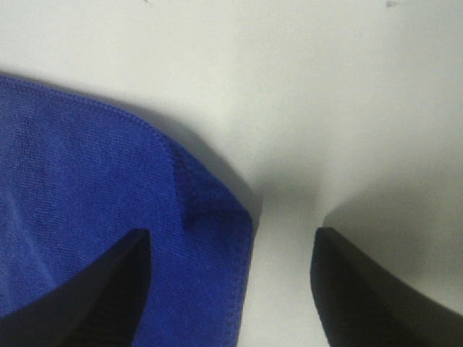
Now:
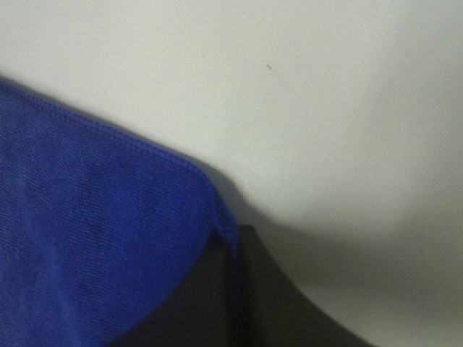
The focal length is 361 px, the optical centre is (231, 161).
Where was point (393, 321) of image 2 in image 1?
[274, 199]
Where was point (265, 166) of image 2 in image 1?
[160, 93]
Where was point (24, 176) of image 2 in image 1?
out of view
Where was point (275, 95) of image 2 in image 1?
[155, 31]
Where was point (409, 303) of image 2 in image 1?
[283, 182]
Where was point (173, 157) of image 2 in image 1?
[89, 101]
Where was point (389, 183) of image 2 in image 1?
[251, 87]
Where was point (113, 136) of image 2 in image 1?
[41, 93]
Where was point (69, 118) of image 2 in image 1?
[7, 86]
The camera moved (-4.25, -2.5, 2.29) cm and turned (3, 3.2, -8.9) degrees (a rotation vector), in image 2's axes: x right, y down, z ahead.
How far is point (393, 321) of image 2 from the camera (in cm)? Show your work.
Same point in image 1: (274, 199)
Lens distortion: small
With the camera's turn undone = (274, 199) rotated by (-3, -3.2, 8.9) degrees = (246, 223)
Parallax in x = 246 − 393 = -147 px
Pixels from centre = 246 − 231 = 15 px
Depth = (focal length × move right − pixels from centre × move ahead) ÷ parallax = (361 × (-4.25) − 15 × 2.29) ÷ (-147) = (-1534.25 − 34.35) ÷ (-147) = -1568.6 ÷ (-147) = 10.7 cm
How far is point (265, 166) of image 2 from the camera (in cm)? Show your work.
Same point in image 1: (160, 93)
Lens distortion: small
With the camera's turn undone = (160, 93) rotated by (-3, -3.2, 8.9) degrees = (150, 100)
Parallax in x = 150 − 265 = -115 px
Pixels from centre = 150 − 231 = -81 px
Depth = (focal length × move right − pixels from centre × move ahead) ÷ parallax = (361 × (-4.25) − (-81) × 2.29) ÷ (-115) = (-1534.25 − (-185.49)) ÷ (-115) = -1348.76 ÷ (-115) = 11.7 cm
